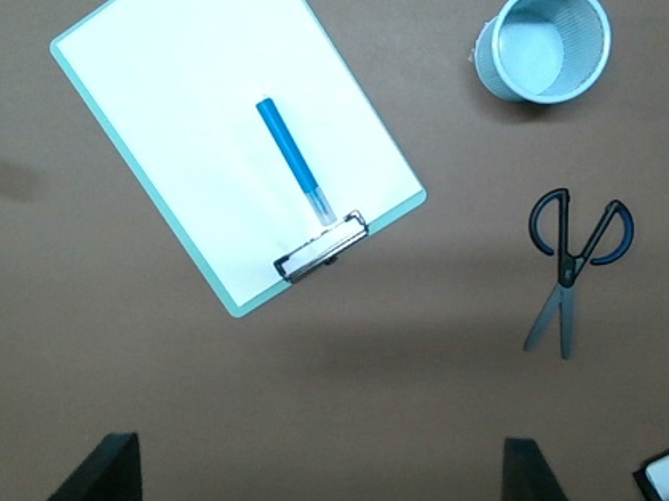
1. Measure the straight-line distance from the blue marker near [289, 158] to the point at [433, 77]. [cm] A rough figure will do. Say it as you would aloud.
Fifteen centimetres
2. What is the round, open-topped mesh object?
A pen cup
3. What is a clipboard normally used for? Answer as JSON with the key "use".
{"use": "holding paper in place for writing"}
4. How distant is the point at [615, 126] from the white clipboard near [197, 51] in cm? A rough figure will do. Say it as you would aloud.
Thirty-nine centimetres
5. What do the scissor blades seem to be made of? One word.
Metal
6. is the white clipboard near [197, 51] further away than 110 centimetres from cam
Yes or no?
No
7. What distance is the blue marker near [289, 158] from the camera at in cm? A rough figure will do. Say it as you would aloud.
Fifty-six centimetres
